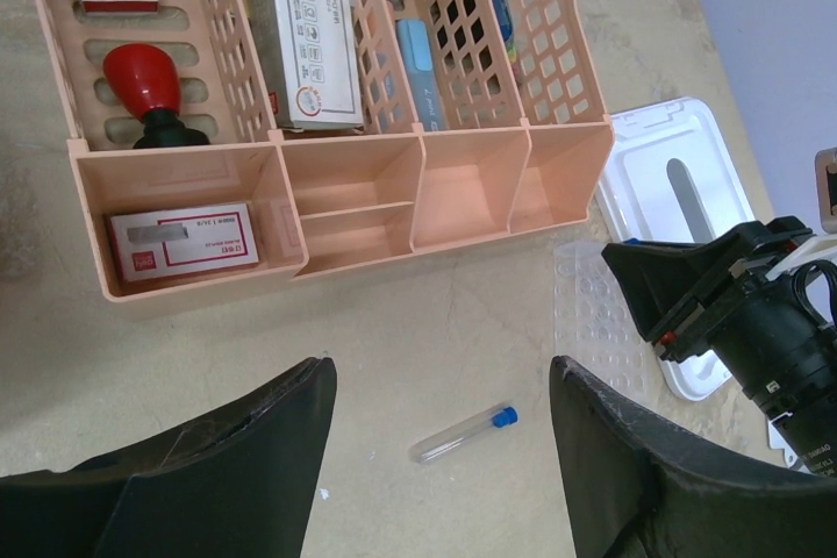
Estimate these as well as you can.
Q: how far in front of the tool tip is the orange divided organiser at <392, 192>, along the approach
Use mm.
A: Looks like 183 millimeters.
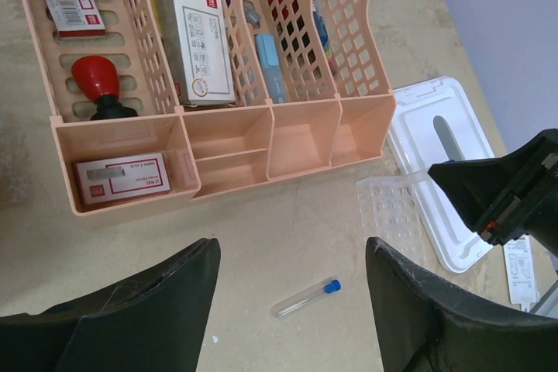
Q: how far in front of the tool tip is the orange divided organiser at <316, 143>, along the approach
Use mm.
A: Looks like 220 millimeters.
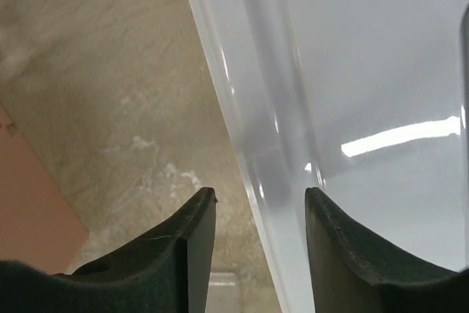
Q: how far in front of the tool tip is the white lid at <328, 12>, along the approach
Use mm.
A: Looks like 48 millimeters.
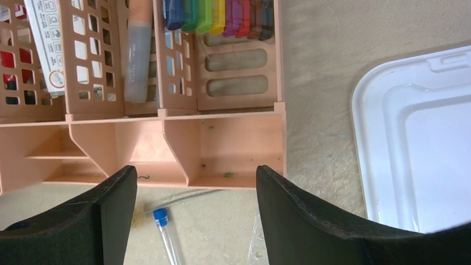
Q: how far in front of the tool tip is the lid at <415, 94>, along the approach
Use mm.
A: Looks like 85 millimeters.
